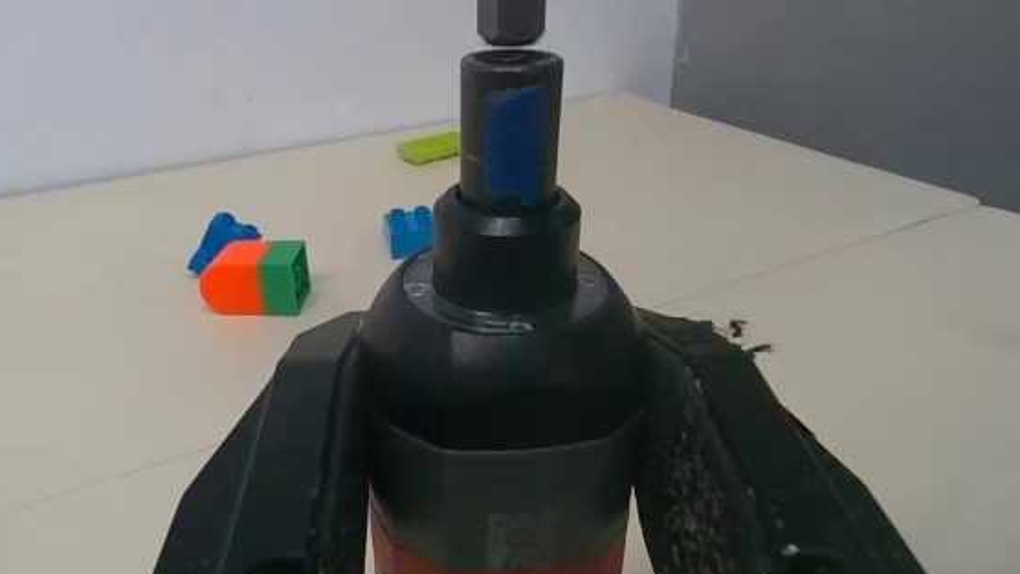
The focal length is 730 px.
**Question:** Which is closest to the camera between the screwdriver and the orange-and-green brick?
**Answer:** the screwdriver

**Question:** The orange-and-green brick — how wide is it in reality?
**Answer:** ~5.5 centimeters

